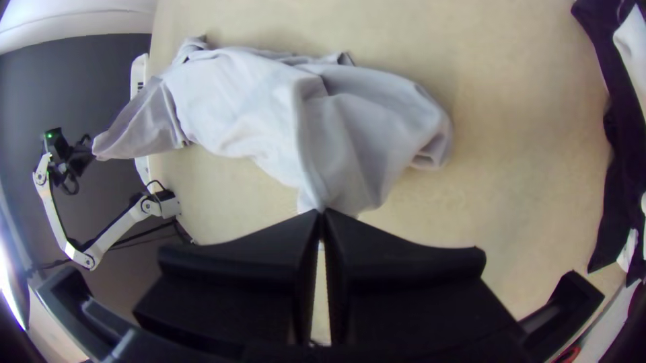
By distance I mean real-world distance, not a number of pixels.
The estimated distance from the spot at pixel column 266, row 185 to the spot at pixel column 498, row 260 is 30 centimetres.
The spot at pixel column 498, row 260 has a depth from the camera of 16 centimetres.
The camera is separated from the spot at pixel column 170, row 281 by 4 centimetres.
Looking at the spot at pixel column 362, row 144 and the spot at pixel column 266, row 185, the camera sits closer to the spot at pixel column 362, row 144.
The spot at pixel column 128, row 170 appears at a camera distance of 105 centimetres.
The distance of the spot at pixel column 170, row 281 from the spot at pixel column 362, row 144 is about 12 centimetres.
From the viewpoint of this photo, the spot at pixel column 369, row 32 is 19 centimetres away.
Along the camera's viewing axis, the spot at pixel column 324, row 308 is 30 centimetres out.
